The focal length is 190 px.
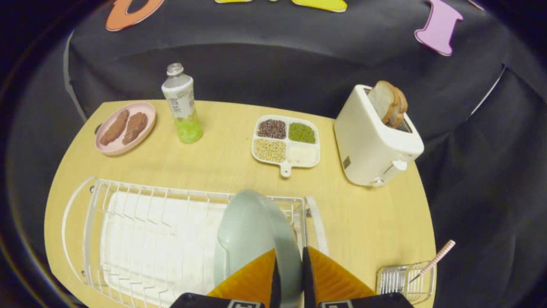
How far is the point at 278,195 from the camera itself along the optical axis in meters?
0.405

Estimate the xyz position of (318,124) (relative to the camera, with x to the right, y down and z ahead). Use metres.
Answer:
(0.145, -0.115, 0.604)

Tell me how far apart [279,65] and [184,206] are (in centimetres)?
48.9

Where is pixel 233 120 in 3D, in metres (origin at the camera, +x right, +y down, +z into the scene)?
(-0.120, -0.118, 0.548)

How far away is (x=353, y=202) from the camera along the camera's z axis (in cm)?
42.4

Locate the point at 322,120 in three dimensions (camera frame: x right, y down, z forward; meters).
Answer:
(0.160, -0.130, 0.617)

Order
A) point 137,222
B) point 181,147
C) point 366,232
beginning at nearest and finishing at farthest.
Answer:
point 137,222 < point 366,232 < point 181,147

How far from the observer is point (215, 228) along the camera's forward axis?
32.3cm

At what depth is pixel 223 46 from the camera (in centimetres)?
45.7

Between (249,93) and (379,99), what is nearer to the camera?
(379,99)

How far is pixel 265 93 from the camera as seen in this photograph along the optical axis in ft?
1.976

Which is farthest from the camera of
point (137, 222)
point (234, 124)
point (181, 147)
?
point (234, 124)

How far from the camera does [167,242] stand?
0.927 feet

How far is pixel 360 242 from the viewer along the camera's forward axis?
353 mm

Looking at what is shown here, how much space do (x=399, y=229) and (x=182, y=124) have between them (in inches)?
24.11

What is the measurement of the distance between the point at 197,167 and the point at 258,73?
36.0 centimetres

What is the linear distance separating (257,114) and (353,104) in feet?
0.923

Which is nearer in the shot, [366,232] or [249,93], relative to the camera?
[366,232]

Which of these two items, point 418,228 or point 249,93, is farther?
point 249,93

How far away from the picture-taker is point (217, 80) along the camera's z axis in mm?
562

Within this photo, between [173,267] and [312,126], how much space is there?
0.527 meters

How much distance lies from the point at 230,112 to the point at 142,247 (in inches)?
18.95

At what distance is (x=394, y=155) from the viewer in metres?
0.330
